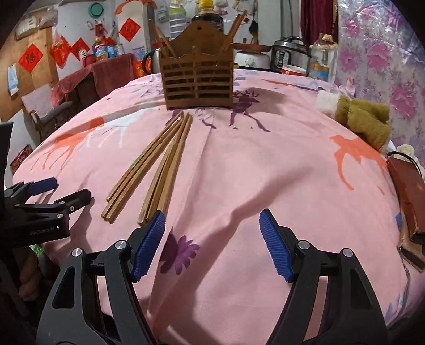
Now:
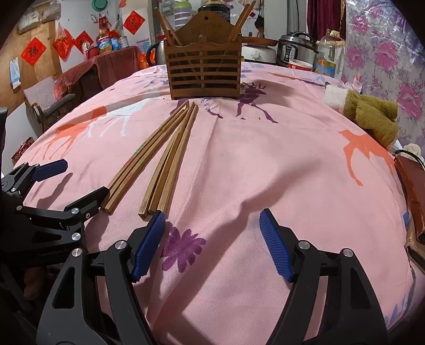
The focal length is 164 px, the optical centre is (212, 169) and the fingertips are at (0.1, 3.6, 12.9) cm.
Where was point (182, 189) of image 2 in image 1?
[177, 199]
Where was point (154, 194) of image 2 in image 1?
[152, 204]
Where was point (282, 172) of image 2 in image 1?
[274, 180]
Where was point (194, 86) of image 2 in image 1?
[188, 96]
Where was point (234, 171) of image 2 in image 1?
[227, 180]
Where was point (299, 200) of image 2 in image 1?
[290, 205]
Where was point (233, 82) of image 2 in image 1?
[226, 92]
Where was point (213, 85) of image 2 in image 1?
[207, 95]
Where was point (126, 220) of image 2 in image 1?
[126, 228]
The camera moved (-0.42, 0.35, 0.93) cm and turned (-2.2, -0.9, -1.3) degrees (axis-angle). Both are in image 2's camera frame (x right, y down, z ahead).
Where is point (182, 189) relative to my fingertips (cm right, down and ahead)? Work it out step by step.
Match in image 1: (177, 199)
Lens distortion: small
Without the rotation = (177, 199) rotated by (2.2, 0.9, 1.3) degrees = (179, 192)
Disparity in x = 179 - 182 = -3 px, too small to triangulate
Depth by eye ~ 14.3 cm
Right of the camera = (x - centre x) * depth / focal length = (182 - 212) * 14.3 / 164 = -2.6 cm
Down from the camera = (y - centre y) * depth / focal length = (189 - 169) * 14.3 / 164 = 1.7 cm
From the fingertips = (right, down, depth) - fingertips = (-2.6, 1.7, 14.3) - (0.1, 3.6, 12.9) = (-2.7, -1.9, 1.4) cm
Would closing now pinch that exact spot? no
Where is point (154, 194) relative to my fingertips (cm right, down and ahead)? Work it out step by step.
Match in image 1: (152, 204)
Lens distortion: small
Without the rotation = (152, 204) rotated by (2.2, 0.9, 1.3) degrees = (155, 196)
Disparity in y = 196 - 194 = 2 px, too small to triangulate
Depth by eye ~ 13.5 cm
Right of the camera ~ -5.0 cm
Down from the camera ~ 2.1 cm
From the fingertips = (right, down, depth) - fingertips = (-5.0, 2.1, 13.5) - (0.1, 3.6, 12.9) = (-5.1, -1.5, 0.6) cm
Would closing now pinch that exact spot? no
